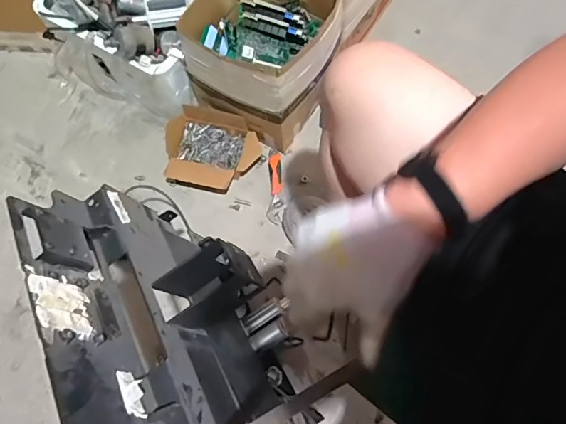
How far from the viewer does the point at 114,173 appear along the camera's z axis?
107.5 cm

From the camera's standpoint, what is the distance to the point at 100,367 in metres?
0.462

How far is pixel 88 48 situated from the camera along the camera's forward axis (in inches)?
38.96

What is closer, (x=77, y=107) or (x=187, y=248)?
(x=187, y=248)

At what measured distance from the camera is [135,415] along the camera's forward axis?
45.9 centimetres

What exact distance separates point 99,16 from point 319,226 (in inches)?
31.18

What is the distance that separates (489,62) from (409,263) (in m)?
0.976

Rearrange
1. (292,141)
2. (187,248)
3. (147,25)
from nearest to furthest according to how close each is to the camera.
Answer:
(187,248) → (147,25) → (292,141)

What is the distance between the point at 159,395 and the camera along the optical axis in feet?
1.665

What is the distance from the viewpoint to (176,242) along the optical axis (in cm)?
76.7

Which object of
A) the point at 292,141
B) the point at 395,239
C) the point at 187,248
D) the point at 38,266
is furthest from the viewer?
the point at 292,141

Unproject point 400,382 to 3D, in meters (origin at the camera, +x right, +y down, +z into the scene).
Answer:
(0.135, 0.196, 0.503)

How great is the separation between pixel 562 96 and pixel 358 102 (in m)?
0.214

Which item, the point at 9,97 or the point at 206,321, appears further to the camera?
the point at 9,97

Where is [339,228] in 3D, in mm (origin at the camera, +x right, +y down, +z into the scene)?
(49, 14, 373)

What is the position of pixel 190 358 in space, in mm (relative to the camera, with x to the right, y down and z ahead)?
(-116, 184, 550)

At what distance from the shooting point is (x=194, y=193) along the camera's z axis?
100.6 cm

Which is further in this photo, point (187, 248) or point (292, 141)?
point (292, 141)

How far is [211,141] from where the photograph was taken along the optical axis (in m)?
1.041

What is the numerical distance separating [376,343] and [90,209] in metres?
0.453

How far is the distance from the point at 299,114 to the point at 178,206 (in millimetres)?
357

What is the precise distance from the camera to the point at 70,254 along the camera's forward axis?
0.512 m

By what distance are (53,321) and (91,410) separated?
0.097 metres
